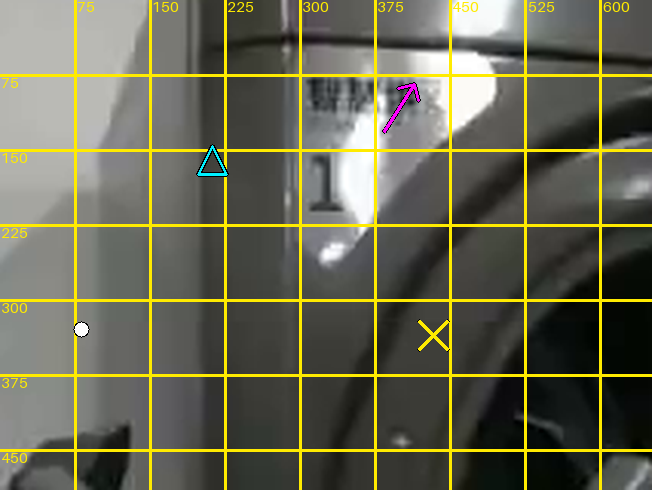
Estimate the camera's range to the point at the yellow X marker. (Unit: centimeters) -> 57.8
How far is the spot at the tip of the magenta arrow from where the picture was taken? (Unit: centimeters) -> 59.3
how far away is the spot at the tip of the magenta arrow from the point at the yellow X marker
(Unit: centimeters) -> 14.6
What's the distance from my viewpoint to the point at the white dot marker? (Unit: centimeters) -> 127.5
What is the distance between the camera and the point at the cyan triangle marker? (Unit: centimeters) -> 58.3
